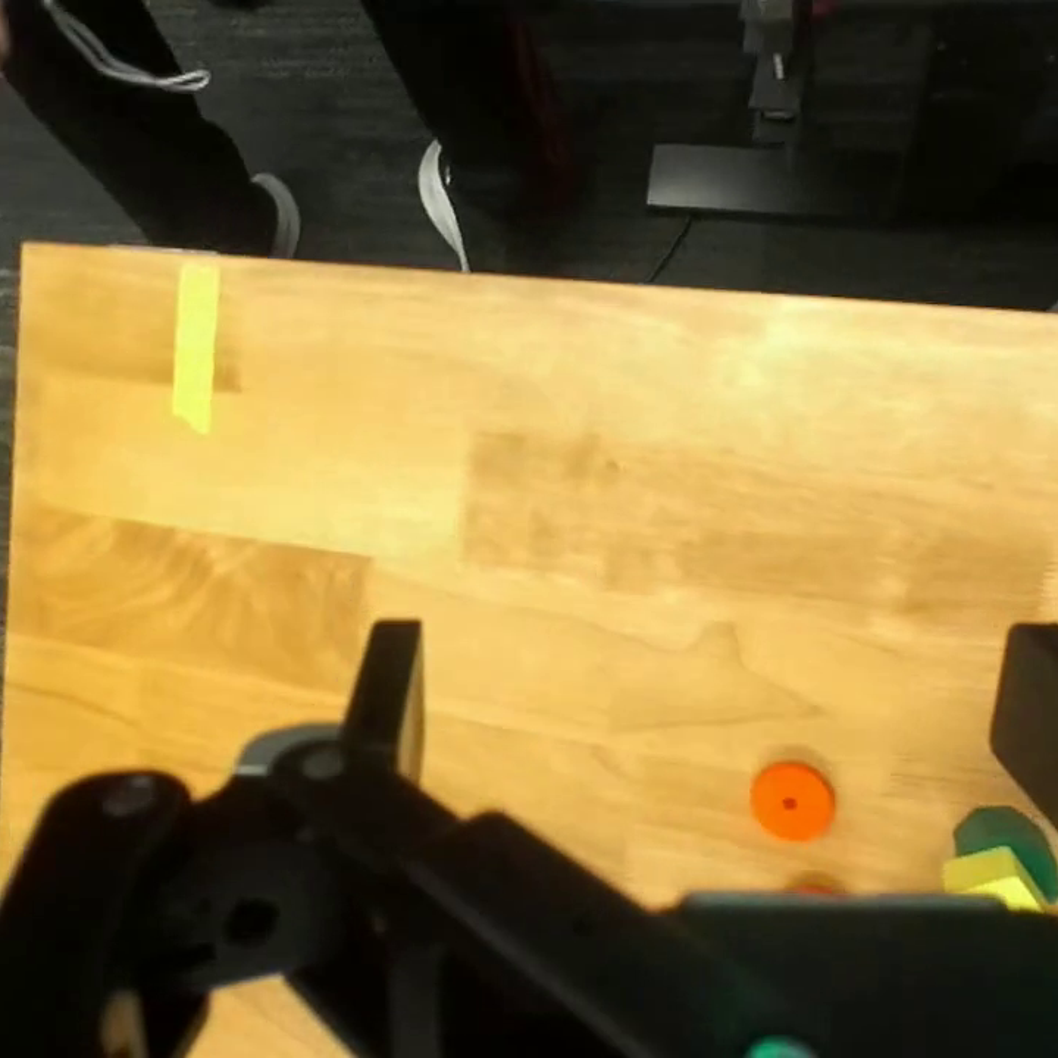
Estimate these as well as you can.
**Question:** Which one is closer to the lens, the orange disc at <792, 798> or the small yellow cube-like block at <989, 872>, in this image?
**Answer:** Depth-wise, of the orange disc at <792, 798> and the small yellow cube-like block at <989, 872>, the nearer is the small yellow cube-like block.

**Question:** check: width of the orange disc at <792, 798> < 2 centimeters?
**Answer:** No.

